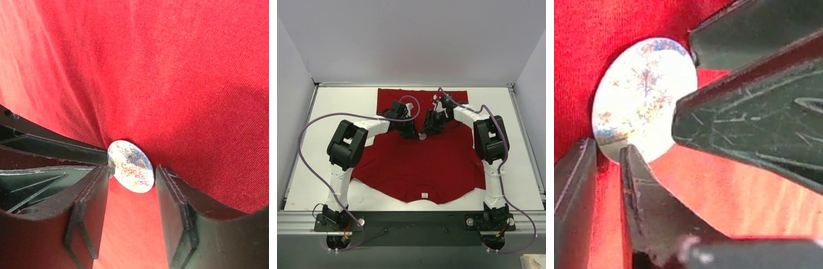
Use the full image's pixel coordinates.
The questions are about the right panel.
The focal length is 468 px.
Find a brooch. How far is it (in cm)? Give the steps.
Pixel: (643, 100)
Opposite edges: (616, 162), (667, 38)
Apparent size = √((667 − 616)² + (162 − 38)²) = 134 px
Physical size ≈ 4.3 cm
Distance = focal length × physical size / apparent size = 468 × 4.3 / 134 = 15.0 cm
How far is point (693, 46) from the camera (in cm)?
15.5
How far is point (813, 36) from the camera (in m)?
0.11
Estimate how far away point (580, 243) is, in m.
0.12
